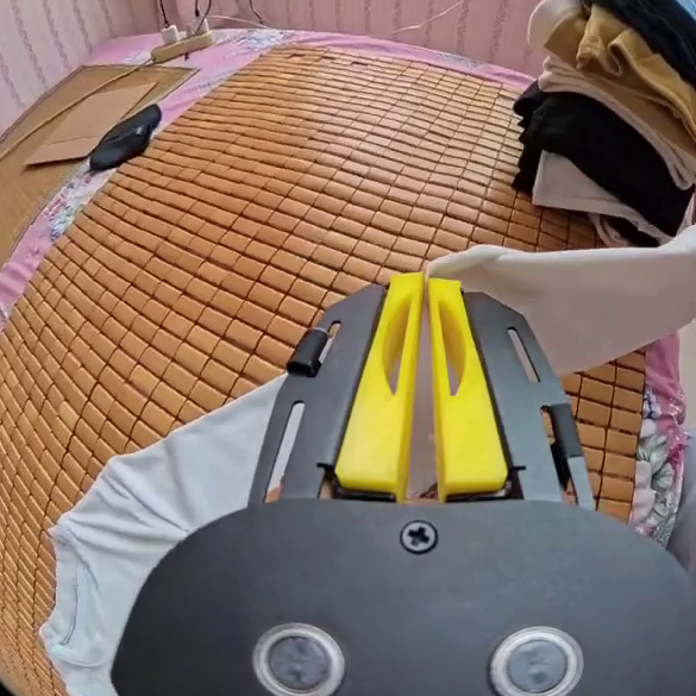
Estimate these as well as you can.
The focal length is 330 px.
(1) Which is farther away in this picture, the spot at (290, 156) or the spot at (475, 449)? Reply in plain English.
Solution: Between the spot at (290, 156) and the spot at (475, 449), the one lying at greater depth is the spot at (290, 156).
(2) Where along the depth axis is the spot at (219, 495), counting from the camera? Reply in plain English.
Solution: In this image, the depth of the spot at (219, 495) is roughly 27.8 centimetres.
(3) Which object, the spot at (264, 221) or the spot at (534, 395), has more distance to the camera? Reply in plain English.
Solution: Of the spot at (264, 221) and the spot at (534, 395), the one with the larger depth is the spot at (264, 221).
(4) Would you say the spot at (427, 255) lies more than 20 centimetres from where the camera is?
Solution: yes
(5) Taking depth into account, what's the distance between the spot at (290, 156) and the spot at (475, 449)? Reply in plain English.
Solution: Measured in 3D, the distance from the spot at (290, 156) to the spot at (475, 449) is 45.6 centimetres.
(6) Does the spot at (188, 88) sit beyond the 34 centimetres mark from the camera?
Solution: yes
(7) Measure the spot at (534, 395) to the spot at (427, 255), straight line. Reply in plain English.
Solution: distance from the spot at (534, 395) to the spot at (427, 255) is roughly 28.4 centimetres
